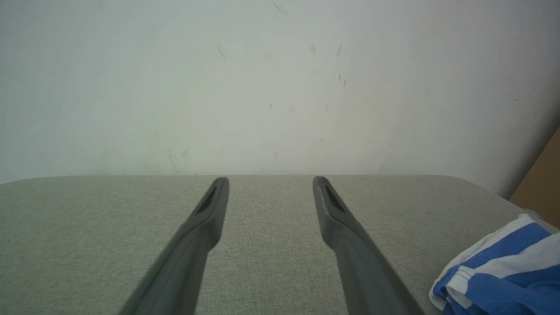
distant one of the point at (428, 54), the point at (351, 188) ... the point at (428, 54)
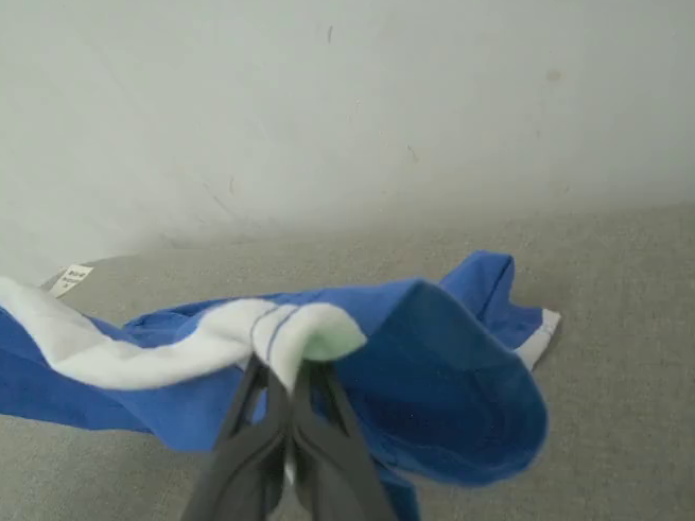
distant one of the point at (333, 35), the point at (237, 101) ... the point at (237, 101)
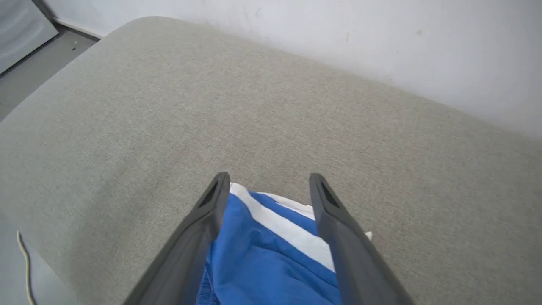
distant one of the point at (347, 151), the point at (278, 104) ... the point at (278, 104)
